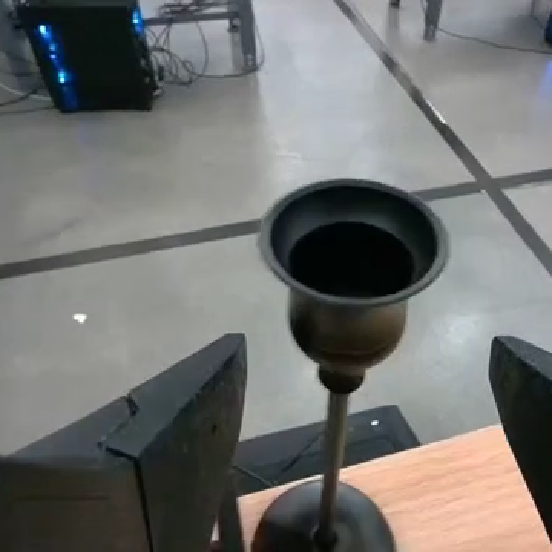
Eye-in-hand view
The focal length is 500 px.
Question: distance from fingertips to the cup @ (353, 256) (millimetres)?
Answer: 26 mm

